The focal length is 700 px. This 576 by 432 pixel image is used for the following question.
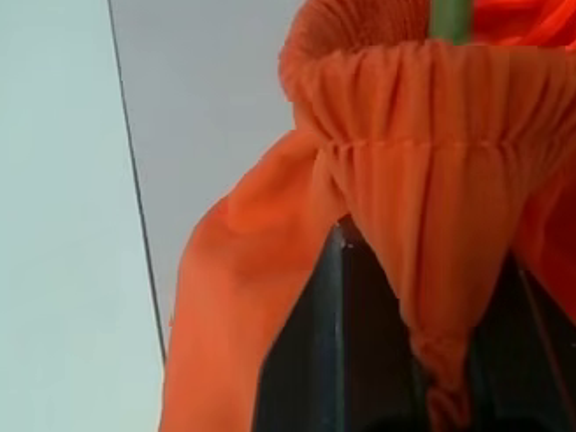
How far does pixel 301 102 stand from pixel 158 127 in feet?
0.892

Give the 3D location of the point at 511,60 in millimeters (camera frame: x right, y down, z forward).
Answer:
(19, -13, 57)

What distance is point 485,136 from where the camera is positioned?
0.059 metres

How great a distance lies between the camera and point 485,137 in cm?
6.0

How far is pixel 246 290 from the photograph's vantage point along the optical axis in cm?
11.7

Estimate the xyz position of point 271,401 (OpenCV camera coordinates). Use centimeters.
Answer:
(-0.1, 1.6, 6.2)

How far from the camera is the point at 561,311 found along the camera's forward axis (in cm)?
6.5

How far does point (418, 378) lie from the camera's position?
0.063m

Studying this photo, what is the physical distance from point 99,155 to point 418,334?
30.8 centimetres

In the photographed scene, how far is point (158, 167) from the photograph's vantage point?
1.050ft

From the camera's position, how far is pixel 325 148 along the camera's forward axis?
0.215ft

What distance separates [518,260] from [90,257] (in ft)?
0.939

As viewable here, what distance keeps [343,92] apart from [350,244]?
0.016 m

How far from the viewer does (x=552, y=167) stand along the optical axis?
0.065 m

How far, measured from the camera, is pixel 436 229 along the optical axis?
0.202 ft

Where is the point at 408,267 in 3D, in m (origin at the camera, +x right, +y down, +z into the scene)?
(0.011, 0.005, 0.063)
